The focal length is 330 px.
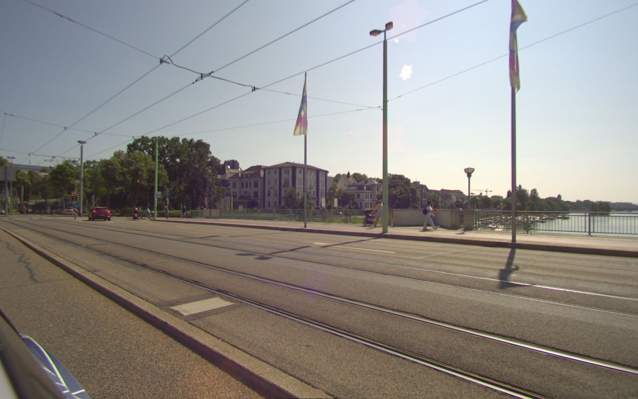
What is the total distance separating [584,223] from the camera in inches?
603

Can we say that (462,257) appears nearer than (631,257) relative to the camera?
Yes

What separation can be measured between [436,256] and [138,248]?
9764 mm

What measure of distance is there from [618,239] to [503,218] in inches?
188

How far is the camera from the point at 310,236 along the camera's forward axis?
17940 mm

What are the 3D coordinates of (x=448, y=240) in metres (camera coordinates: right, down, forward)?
(5.90, 1.78, 14.61)

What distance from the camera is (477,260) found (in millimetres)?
9318

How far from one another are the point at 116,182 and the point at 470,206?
66.0 m

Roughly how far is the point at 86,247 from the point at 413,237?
13299 millimetres

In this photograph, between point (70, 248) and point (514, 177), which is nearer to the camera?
point (70, 248)

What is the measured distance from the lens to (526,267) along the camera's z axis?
8.25m

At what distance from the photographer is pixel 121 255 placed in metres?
9.54

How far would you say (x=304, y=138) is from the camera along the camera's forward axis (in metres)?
21.6

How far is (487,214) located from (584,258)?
8.03m

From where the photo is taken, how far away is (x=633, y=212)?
1423cm

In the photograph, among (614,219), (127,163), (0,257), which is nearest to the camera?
(0,257)

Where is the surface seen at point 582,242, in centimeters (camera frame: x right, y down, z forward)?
(1031, 166, 1273)

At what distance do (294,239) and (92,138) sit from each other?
1259cm

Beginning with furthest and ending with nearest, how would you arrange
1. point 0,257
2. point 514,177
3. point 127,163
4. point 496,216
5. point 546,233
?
point 127,163, point 496,216, point 546,233, point 514,177, point 0,257

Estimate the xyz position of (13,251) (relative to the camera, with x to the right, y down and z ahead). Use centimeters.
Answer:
(-1024, 176, 1128)

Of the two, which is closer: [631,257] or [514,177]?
[631,257]

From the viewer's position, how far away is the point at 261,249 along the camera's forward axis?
10.9 meters

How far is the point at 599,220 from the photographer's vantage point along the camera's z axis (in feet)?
49.6
